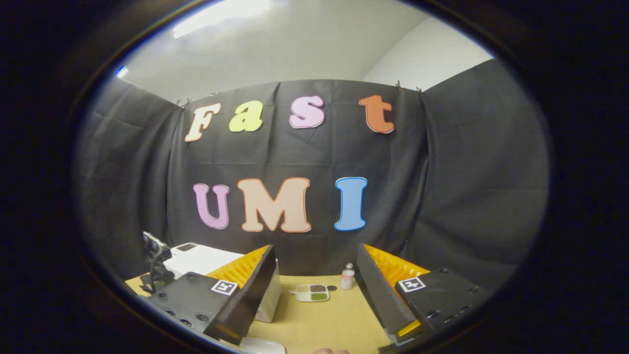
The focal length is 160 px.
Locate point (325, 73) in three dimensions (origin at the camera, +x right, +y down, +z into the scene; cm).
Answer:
(14.9, -177.3, 180.8)

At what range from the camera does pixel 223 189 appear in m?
0.734

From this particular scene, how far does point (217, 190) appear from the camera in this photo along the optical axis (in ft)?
2.409

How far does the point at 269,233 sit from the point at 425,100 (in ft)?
4.216

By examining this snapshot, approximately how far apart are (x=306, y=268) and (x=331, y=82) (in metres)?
1.201

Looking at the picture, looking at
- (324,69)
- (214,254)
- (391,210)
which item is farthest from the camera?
(324,69)

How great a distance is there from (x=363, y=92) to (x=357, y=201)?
69.4 cm

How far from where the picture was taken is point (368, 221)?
2.441 feet

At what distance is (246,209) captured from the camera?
729 millimetres

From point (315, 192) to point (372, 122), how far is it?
0.504 m

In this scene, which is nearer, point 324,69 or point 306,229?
point 306,229

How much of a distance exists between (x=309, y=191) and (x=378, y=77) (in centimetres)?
177.4

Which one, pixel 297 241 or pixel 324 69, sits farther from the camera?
pixel 324 69

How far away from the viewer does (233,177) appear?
0.737m

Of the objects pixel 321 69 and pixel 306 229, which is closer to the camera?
pixel 306 229

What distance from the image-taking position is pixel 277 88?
2.507ft

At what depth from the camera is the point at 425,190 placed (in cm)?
70.6

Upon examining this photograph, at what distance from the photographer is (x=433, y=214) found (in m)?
0.618

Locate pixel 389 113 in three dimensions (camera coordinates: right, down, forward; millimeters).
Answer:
(420, -428, 740)

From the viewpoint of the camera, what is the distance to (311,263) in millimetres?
736

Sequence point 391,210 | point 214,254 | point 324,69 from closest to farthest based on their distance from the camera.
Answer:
point 214,254
point 391,210
point 324,69

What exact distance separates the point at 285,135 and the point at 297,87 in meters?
0.362

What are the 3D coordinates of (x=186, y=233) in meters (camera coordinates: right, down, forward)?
(-0.868, 0.404, 0.729)
